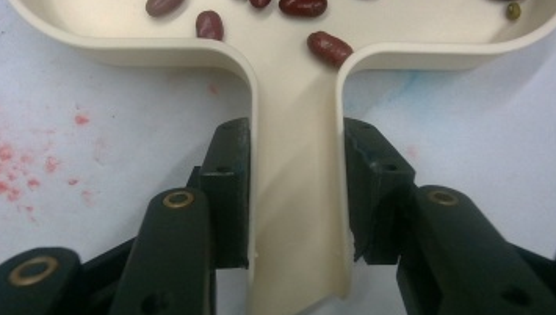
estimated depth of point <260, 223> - 9.7 centimeters
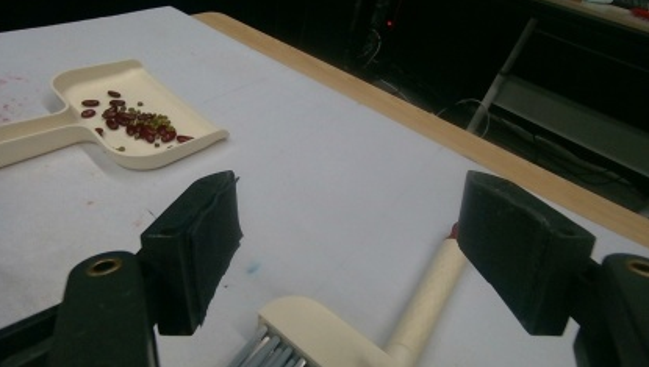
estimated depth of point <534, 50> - 134.7 centimeters
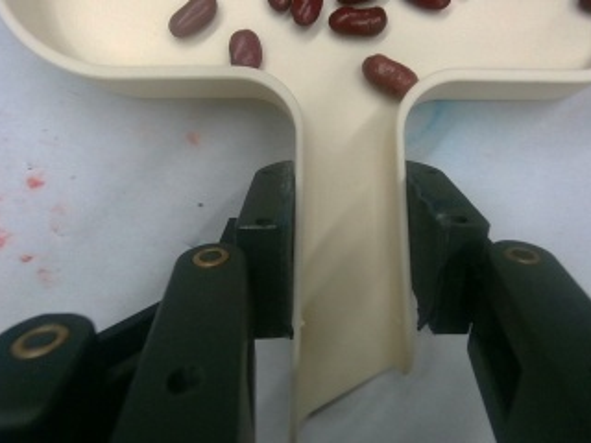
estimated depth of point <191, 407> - 4.4 centimeters
